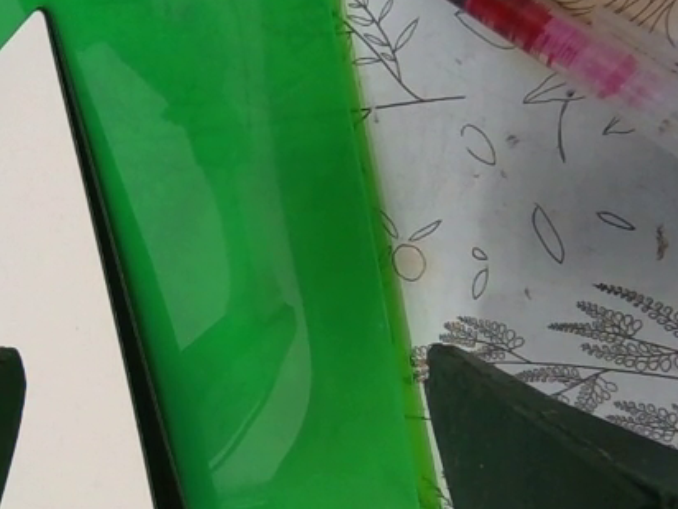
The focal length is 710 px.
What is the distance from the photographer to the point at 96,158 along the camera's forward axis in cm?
24.4

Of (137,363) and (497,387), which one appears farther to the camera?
(137,363)

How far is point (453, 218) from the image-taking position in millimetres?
172

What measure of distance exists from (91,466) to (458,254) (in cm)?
15.4

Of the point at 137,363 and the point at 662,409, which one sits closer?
the point at 662,409

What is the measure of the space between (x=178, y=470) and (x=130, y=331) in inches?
2.11

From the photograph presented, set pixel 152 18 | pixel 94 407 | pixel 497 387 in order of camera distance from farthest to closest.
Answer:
1. pixel 94 407
2. pixel 152 18
3. pixel 497 387

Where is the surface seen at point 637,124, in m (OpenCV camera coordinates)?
(0.053, -0.023, 0.139)

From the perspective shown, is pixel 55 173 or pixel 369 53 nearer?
pixel 369 53

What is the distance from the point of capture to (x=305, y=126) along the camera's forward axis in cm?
19.1

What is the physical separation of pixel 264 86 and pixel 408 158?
0.159 ft

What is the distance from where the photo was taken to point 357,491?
0.659 ft

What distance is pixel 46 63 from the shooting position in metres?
0.245

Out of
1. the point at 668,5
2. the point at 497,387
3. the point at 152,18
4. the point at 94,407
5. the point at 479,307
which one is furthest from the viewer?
the point at 94,407

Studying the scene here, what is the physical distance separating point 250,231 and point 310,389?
4.9 cm

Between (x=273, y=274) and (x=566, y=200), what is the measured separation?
8.4 cm

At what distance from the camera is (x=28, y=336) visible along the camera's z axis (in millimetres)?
264

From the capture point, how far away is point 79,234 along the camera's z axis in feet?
0.790

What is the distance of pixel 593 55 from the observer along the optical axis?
140 mm

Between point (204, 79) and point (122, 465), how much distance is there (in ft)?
0.426

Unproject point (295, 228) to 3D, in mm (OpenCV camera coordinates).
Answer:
(-13, -7, 199)

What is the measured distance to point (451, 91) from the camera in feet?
0.549

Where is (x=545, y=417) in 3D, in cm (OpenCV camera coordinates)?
(2.9, 2.3, 10.5)
